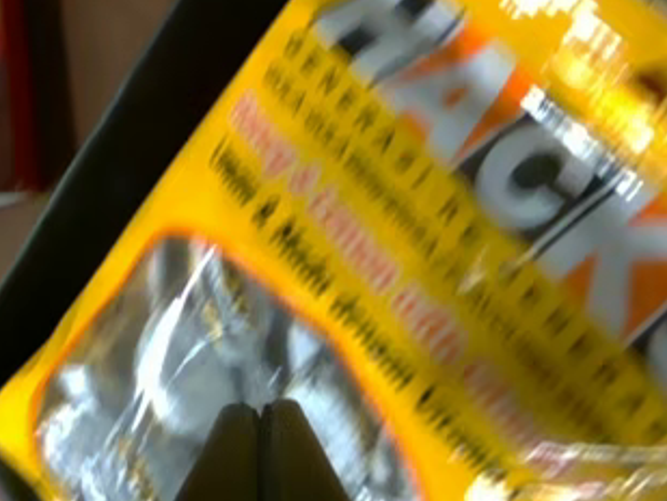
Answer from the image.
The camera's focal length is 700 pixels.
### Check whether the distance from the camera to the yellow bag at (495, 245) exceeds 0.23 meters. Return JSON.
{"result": false}

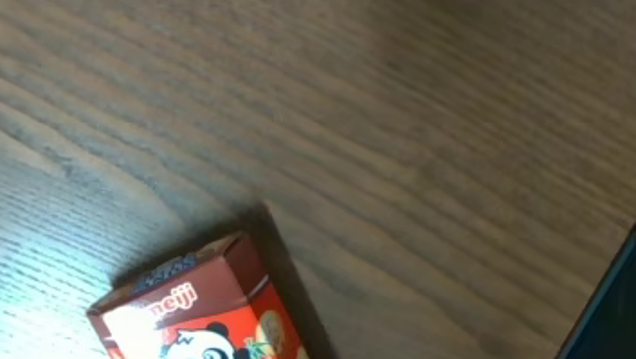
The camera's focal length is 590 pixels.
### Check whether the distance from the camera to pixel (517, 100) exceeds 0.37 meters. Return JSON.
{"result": false}

